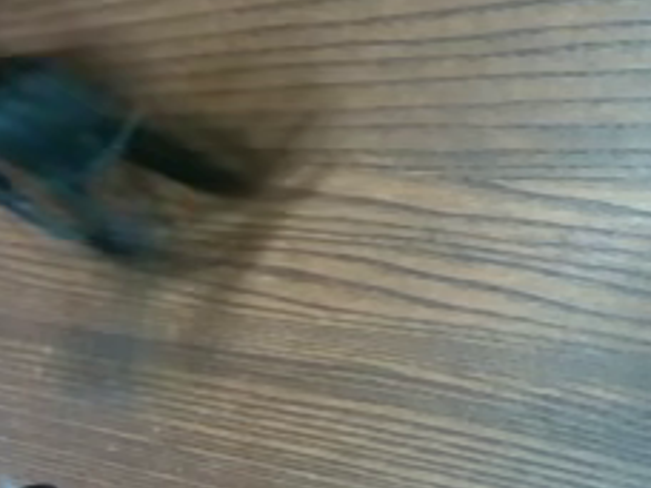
**Question:** Tell me if the point at (412, 323) is farther away than the point at (72, 372). Write 1 for yes and 0 for no.
**Answer:** 0

**Question:** Check which of the point at (475, 435) and the point at (89, 27) is farther from the camera. Reply in plain English.
**Answer:** It would be the point at (89, 27).

**Question:** Has the point at (246, 89) got more than 0.78 m of space between it and the camera? Write 1 for yes and 0 for no.
**Answer:** 0

**Question:** Does the point at (369, 372) or the point at (141, 432) sit farther from the camera? Reply in plain English.
**Answer:** The point at (141, 432) is farther.

**Question:** Length of the straight line joining the point at (89, 27) and the point at (475, 435) in metres? Reply in plain English.
**Answer:** It's about 0.220 m.

